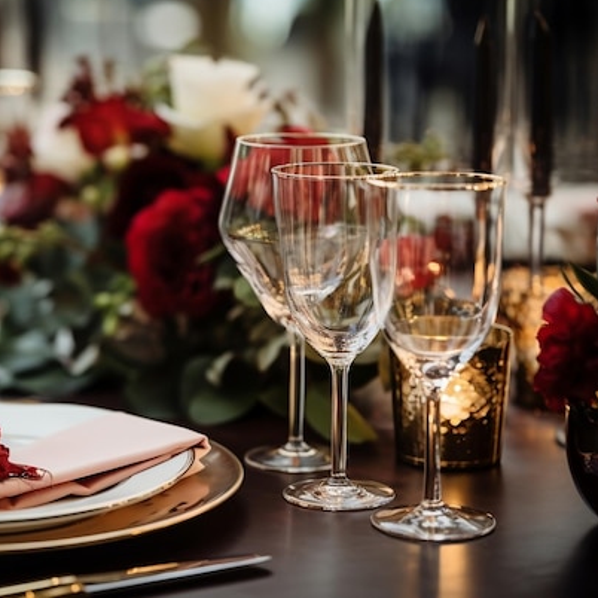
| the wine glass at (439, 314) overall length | 0.19 metres |
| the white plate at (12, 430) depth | 1.36 metres |
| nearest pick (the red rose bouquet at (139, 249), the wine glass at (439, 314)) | the wine glass |
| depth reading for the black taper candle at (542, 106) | 1.47 metres |
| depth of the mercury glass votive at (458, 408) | 1.35 metres |
